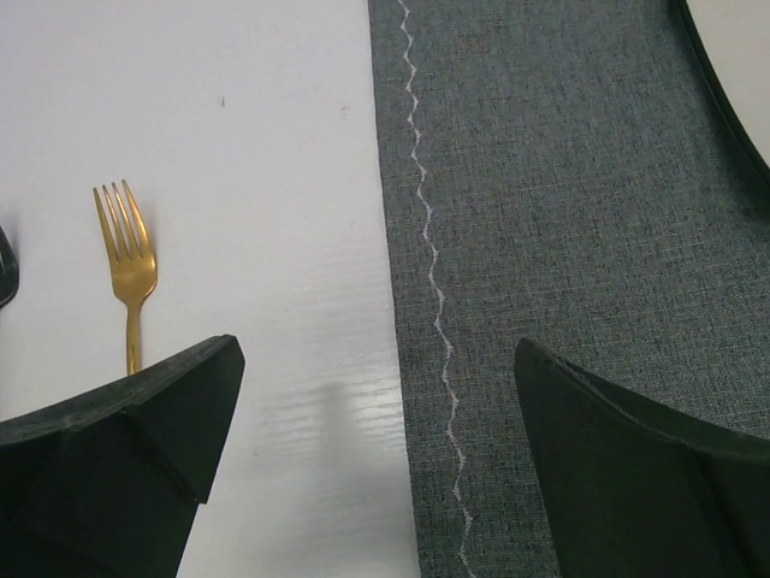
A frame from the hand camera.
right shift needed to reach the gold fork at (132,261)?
no

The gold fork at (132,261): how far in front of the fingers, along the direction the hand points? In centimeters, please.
8.1 centimeters

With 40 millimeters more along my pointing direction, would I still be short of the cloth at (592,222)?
yes

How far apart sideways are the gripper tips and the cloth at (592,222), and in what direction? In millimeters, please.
right by 99 millimeters

